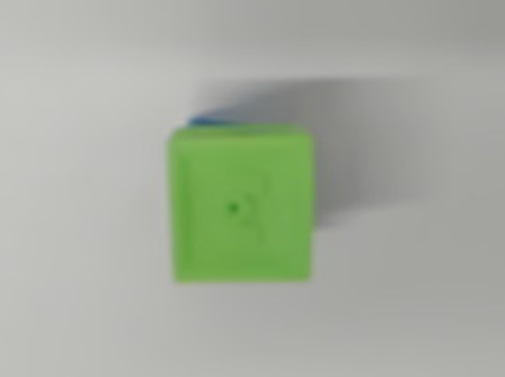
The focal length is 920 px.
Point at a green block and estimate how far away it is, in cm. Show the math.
Pixel: (239, 179)
Opposite edges: (172, 203), (312, 203)
Apparent size = 312 − 172 = 140 px
Actual size ≈ 5.3 cm
Depth = focal length × actual size ÷ apparent size = 920 × 5.3 ÷ 140 = 34.8 cm
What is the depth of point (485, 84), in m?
0.435
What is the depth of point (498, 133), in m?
0.441
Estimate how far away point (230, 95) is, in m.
0.437
